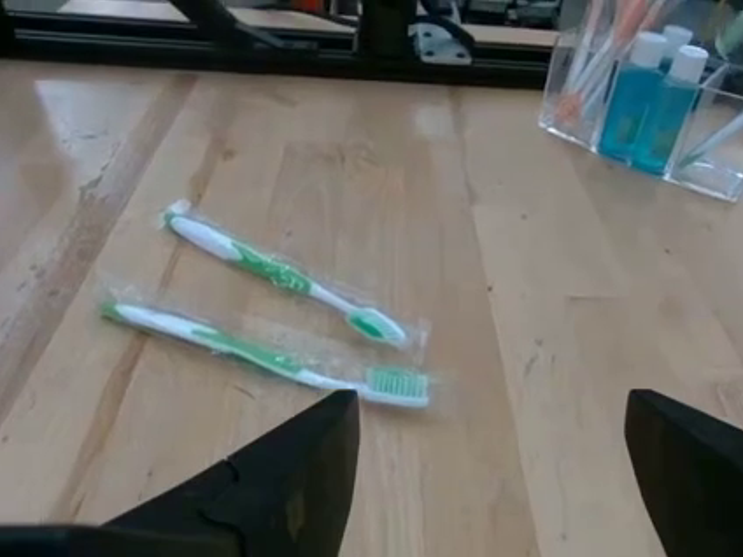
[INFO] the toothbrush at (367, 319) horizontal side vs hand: Left
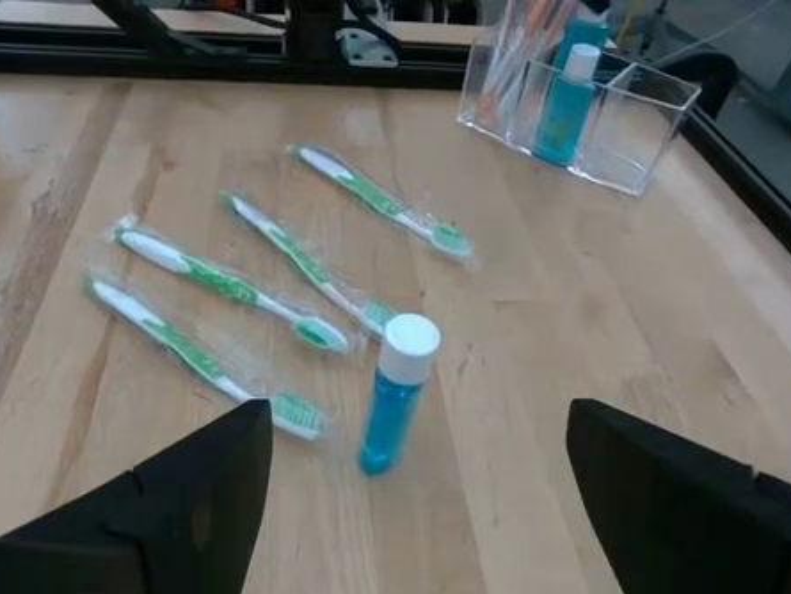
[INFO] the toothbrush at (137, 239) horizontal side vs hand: Left
